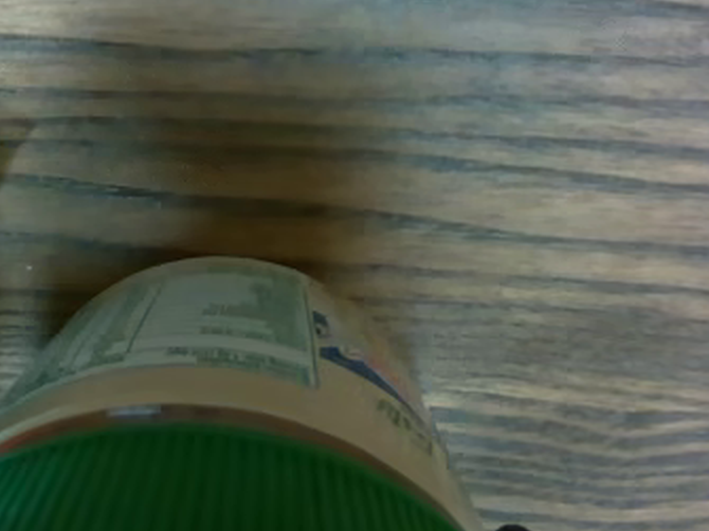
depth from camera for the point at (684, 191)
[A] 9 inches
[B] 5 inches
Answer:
B
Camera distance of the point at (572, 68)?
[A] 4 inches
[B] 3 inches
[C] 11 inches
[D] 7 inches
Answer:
A
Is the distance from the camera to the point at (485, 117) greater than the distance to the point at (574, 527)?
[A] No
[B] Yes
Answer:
A
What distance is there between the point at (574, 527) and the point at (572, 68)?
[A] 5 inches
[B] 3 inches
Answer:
B
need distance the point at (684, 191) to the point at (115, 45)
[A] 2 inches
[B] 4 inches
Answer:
B
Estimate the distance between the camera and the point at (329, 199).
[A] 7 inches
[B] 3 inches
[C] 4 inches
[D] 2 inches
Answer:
C
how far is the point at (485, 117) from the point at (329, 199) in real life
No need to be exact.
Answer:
1 inch.
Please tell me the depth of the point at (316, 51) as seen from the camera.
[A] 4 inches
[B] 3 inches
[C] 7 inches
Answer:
A
